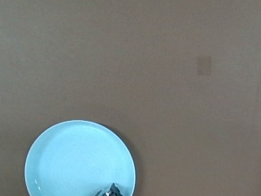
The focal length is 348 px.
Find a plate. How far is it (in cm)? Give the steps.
Position in the image: (66, 160)
Endpoints: (24, 175), (135, 175)
Apparent size = 135 − 24 = 111 px
Physical size ≈ 18.5 cm
Depth = focal length × physical size ÷ apparent size = 348 × 18.5 ÷ 111 = 58.0 cm
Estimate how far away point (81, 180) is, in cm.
58.9
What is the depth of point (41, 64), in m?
0.56
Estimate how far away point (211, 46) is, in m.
0.56
